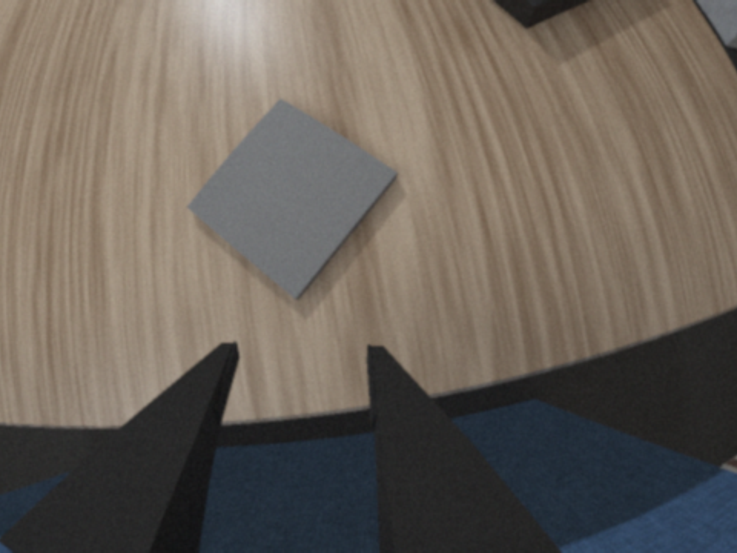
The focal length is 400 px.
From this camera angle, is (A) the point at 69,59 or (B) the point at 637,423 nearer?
(A) the point at 69,59

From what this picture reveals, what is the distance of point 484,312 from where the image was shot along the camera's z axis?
166mm

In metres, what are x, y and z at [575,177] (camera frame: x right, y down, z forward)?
(0.103, -0.048, 0.174)

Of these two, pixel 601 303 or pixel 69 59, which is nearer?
pixel 601 303

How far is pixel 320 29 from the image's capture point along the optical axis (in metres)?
0.193

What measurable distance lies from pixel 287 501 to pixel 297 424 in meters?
0.377

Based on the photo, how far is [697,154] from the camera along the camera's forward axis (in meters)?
0.173

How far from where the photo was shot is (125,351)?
17.0 centimetres

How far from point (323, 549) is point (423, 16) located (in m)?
0.452

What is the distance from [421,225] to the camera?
173 mm

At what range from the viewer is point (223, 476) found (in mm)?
606

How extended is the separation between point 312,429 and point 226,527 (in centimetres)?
45.7

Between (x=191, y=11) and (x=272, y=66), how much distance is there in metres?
0.090

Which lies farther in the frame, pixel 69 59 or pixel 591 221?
pixel 69 59

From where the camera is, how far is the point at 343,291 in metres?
0.170

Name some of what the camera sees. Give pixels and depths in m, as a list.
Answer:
- tile (292, 195): 0.171 m

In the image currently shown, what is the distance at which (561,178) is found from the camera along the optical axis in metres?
0.174

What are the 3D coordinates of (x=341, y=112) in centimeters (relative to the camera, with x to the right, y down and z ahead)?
(-1.2, -8.1, 18.3)
